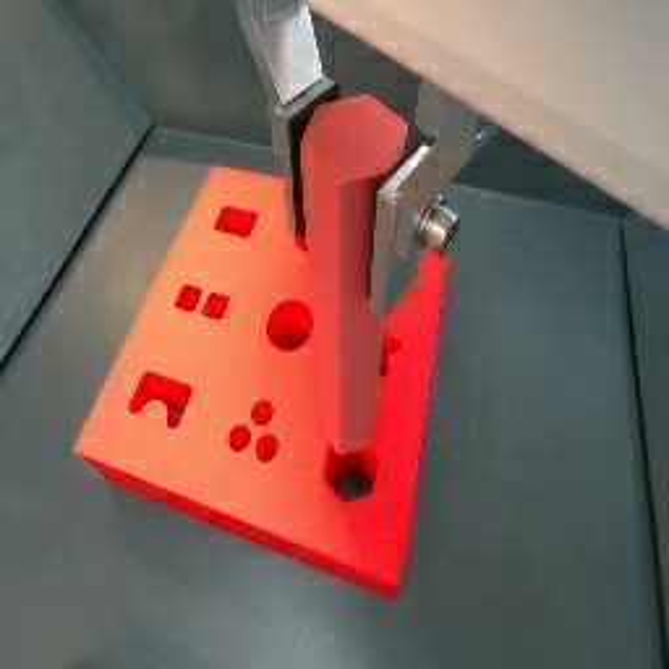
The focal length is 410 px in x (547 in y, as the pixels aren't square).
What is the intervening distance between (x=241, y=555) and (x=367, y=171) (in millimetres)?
241

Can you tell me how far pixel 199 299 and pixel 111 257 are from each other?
0.507ft

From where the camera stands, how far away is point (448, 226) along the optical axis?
0.356 ft

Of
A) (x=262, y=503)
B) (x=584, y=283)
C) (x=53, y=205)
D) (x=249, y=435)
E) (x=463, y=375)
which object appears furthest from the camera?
(x=53, y=205)

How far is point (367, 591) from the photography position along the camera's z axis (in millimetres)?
274

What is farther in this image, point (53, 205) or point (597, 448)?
point (53, 205)

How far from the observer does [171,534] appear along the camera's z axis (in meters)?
0.30

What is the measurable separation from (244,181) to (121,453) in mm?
206

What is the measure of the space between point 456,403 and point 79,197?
0.41 m

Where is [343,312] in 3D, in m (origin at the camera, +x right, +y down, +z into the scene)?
(0.006, -0.006, 0.148)

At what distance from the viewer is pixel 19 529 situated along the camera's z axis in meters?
0.30

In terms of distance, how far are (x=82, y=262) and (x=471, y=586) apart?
416mm

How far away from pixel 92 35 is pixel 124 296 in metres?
0.25

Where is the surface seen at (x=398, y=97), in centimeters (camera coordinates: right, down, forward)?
(6.9, -17.1, 39.2)

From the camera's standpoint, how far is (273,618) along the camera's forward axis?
27.0cm

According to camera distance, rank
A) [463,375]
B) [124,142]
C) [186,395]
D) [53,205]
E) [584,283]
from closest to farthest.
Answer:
1. [186,395]
2. [463,375]
3. [584,283]
4. [53,205]
5. [124,142]

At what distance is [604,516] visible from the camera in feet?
0.94

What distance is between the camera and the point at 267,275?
32.9 cm

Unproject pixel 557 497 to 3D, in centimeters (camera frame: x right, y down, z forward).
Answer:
(16.7, 8.9, 29.3)

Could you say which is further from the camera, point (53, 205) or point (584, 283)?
point (53, 205)

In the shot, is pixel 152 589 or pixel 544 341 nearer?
pixel 152 589

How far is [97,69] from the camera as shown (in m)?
0.47

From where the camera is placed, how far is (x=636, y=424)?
1.025 ft
